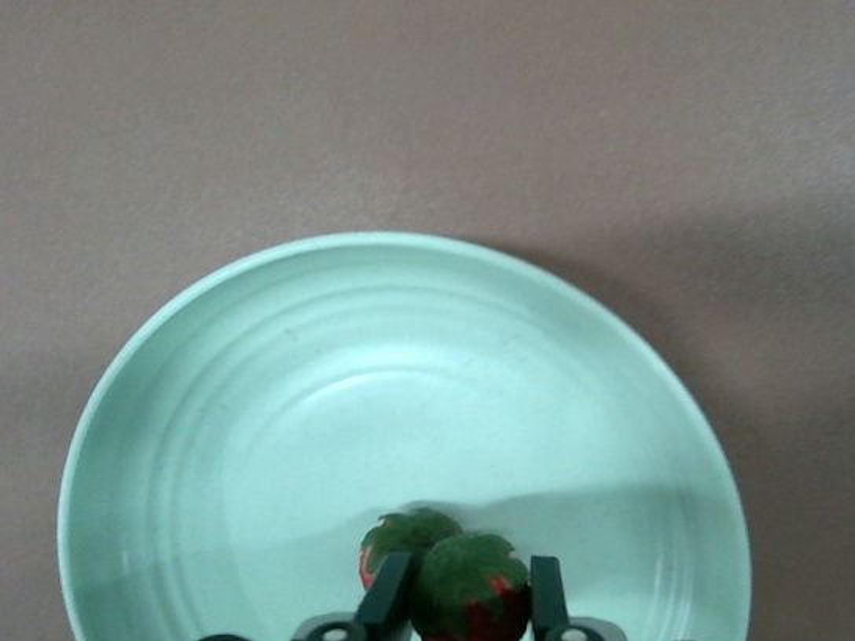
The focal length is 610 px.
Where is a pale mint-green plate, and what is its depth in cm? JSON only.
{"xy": [337, 380], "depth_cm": 18.4}
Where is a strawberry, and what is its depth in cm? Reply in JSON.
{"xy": [469, 589], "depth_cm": 13.8}
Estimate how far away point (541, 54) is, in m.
0.167
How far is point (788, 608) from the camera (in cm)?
19.1
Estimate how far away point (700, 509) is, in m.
0.167
